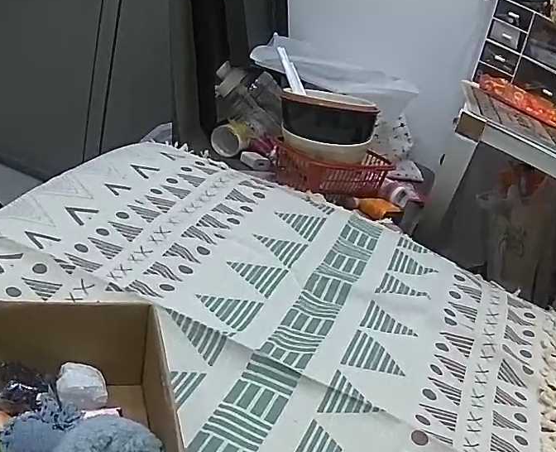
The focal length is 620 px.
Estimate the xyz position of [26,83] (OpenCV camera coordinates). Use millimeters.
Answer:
(-728, -451, 1714)

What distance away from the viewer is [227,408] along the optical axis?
557mm

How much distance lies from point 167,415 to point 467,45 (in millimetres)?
1095

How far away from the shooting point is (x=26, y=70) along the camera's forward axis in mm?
1699

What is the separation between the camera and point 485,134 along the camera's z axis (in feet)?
2.888

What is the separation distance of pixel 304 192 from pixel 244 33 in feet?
0.966

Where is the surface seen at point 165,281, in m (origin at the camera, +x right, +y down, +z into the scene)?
(-0.132, 0.066, 0.718)

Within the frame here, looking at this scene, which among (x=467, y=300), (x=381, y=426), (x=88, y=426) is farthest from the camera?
(x=467, y=300)

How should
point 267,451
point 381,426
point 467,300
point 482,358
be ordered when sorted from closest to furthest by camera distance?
point 267,451 → point 381,426 → point 482,358 → point 467,300

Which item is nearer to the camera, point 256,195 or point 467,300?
point 467,300

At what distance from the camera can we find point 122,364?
538mm

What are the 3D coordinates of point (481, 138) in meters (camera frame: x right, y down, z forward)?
(0.309, -0.137, 0.888)

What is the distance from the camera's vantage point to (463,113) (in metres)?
0.869

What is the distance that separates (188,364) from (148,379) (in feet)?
0.268

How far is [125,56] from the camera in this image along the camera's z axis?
1572 mm

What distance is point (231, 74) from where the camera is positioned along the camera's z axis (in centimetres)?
111.8

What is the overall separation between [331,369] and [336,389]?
0.101 ft

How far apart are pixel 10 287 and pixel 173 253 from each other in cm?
21.4

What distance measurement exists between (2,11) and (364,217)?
1300mm

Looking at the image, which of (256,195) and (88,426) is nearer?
(88,426)

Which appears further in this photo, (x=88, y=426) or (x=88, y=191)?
(x=88, y=191)

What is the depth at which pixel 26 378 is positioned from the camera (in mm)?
465

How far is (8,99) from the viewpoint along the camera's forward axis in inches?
69.19
